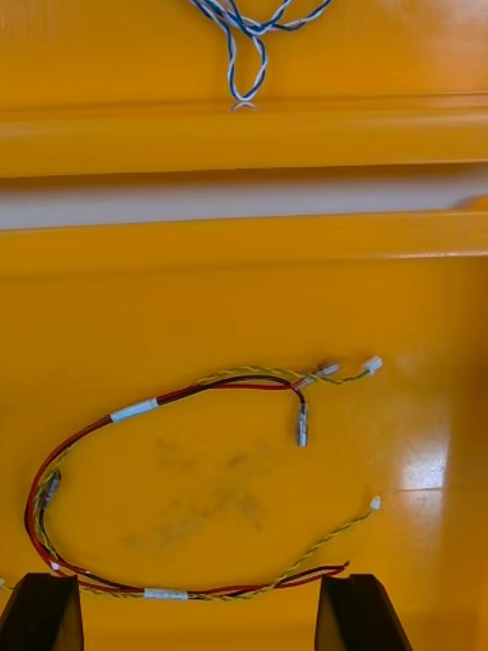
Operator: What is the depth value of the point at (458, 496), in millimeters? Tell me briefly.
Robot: The point at (458, 496) is at a depth of 283 millimeters.
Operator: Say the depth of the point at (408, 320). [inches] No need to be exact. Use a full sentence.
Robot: The distance from the camera to the point at (408, 320) is 10 inches.
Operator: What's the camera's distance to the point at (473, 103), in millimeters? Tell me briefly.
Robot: The point at (473, 103) is at a depth of 210 millimeters.
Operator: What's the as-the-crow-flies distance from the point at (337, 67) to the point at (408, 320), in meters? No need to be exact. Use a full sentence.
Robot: The estimated distance from the point at (408, 320) to the point at (337, 67) is 0.11 meters.
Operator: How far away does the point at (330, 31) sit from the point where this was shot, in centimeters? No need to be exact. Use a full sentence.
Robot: The point at (330, 31) lies at roughly 20 centimeters from the camera.
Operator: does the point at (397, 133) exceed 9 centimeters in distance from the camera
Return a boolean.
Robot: True
